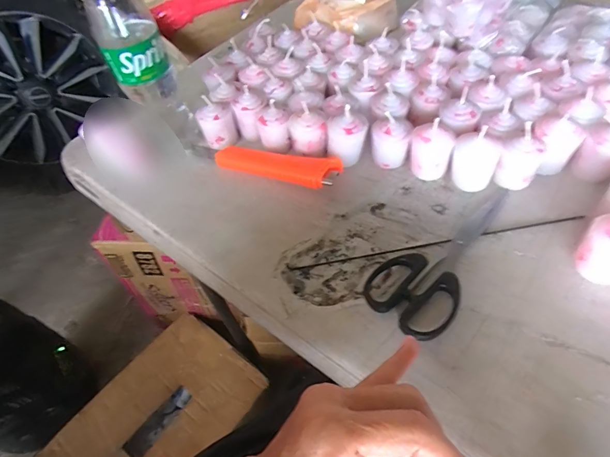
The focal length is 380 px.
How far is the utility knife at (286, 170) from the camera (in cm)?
38.5
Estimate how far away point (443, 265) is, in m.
0.303
